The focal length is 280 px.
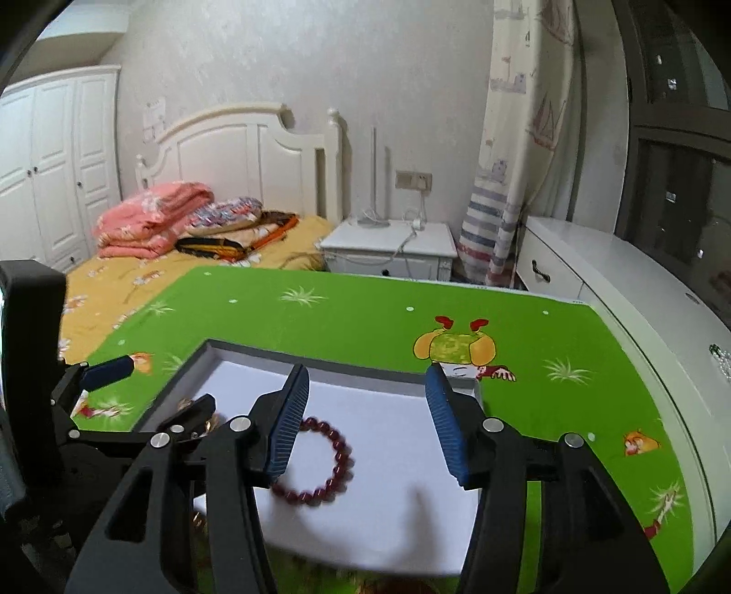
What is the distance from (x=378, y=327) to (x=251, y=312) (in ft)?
0.61

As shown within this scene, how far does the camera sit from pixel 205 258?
102.0 centimetres

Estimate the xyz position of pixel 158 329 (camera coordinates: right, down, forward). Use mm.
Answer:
(-316, 42, 341)

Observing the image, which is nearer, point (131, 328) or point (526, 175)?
point (131, 328)

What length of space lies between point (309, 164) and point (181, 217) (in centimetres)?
72.1

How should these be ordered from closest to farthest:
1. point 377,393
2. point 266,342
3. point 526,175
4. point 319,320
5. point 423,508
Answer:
point 423,508, point 377,393, point 266,342, point 319,320, point 526,175

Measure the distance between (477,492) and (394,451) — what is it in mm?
78

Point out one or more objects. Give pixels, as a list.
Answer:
- red bead bracelet (320, 462)

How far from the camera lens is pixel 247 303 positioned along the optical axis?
0.41 meters

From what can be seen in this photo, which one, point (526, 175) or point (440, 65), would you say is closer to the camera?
point (526, 175)

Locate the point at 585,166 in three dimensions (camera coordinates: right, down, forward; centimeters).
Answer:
(71.3, -44.5, 63.7)

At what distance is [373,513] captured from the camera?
163 millimetres

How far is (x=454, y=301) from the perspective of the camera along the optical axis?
1.354 feet

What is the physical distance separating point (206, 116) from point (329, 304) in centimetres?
155.1

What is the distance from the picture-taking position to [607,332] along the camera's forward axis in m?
0.33

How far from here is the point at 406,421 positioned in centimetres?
23.5

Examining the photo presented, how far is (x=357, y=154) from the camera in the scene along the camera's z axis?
123.0cm

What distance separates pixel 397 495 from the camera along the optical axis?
0.17 meters
